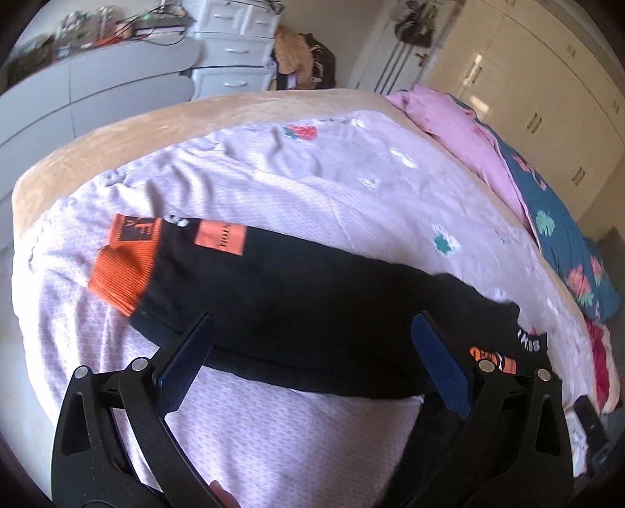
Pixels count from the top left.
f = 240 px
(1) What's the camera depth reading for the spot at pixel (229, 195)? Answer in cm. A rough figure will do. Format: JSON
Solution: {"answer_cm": 24}
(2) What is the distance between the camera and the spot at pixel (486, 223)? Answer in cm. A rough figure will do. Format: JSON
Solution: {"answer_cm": 46}
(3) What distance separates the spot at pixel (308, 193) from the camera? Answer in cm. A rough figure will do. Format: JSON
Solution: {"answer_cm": 28}
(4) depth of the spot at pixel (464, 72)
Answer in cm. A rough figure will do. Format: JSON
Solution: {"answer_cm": 154}
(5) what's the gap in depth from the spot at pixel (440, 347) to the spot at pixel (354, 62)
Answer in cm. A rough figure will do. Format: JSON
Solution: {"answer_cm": 240}
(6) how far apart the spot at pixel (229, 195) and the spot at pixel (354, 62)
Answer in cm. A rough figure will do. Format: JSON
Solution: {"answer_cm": 336}
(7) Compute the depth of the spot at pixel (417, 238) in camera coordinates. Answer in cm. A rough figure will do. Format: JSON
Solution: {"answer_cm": 30}
